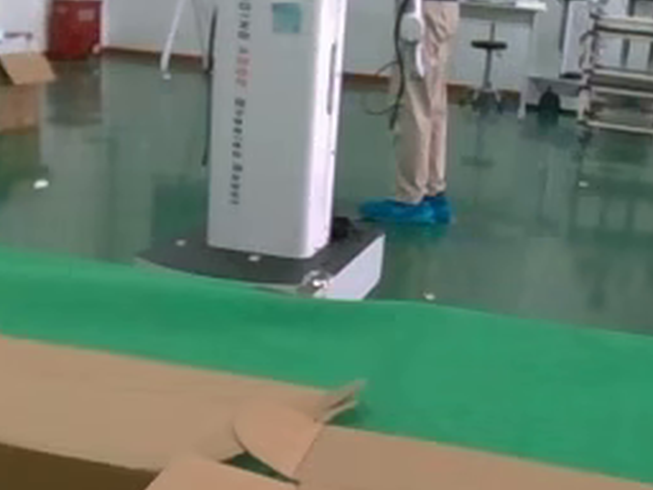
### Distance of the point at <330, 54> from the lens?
about 2.576 meters

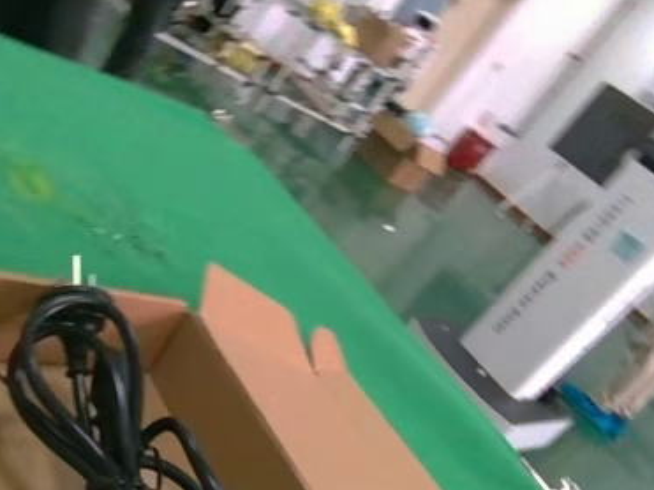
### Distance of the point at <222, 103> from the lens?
about 4.203 meters

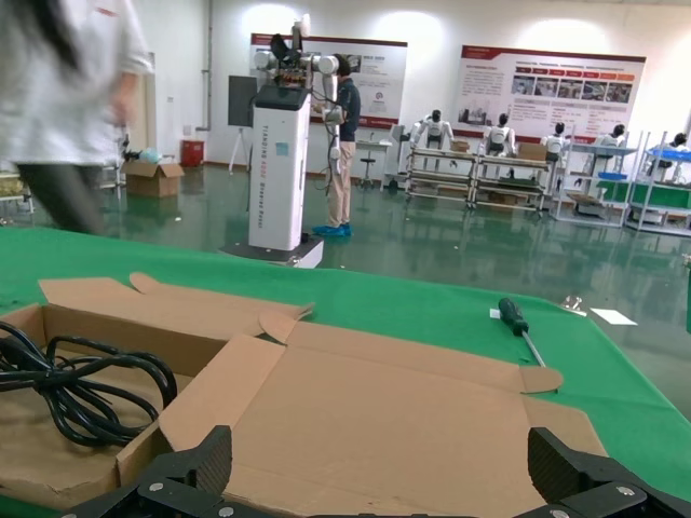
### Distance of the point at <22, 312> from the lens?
about 0.450 meters

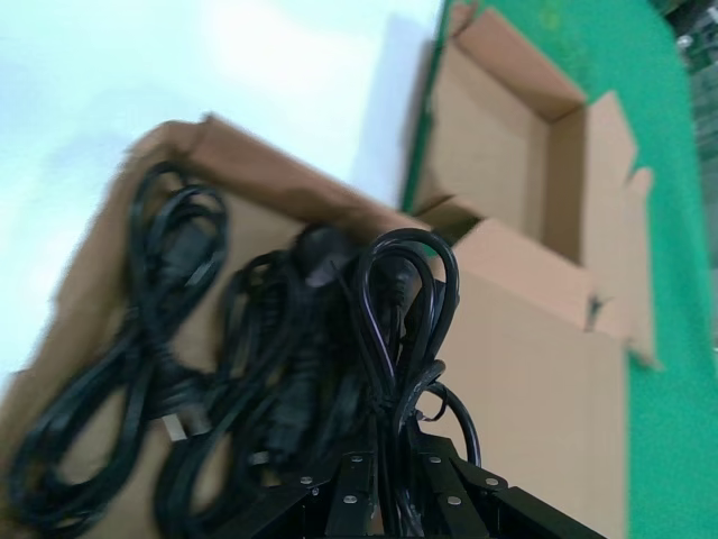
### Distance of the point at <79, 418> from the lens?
about 0.222 meters

